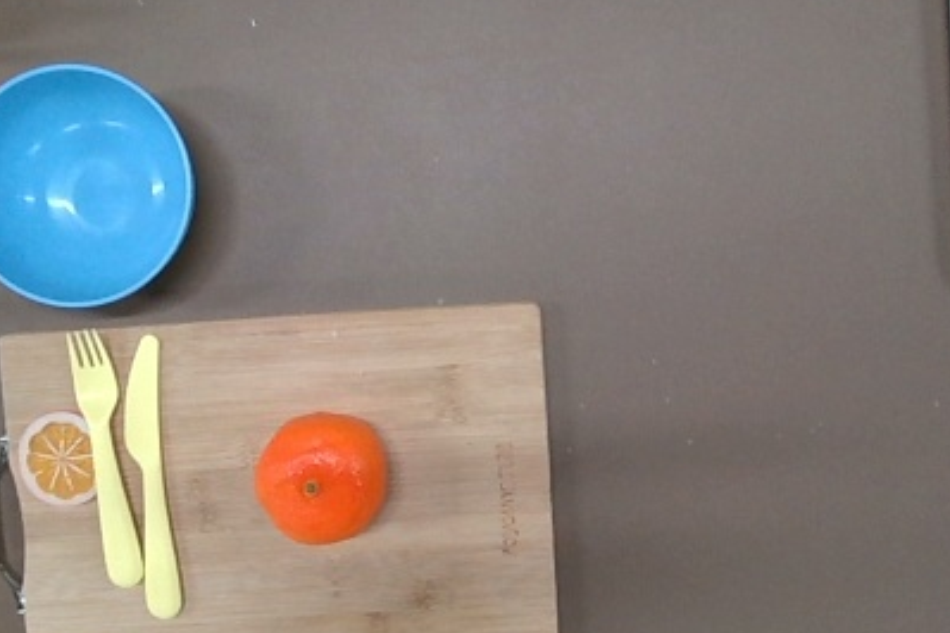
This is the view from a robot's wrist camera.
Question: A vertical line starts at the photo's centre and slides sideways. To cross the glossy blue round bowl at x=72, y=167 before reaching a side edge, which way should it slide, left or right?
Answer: Left

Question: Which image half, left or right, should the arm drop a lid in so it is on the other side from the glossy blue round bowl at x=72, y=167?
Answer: Right

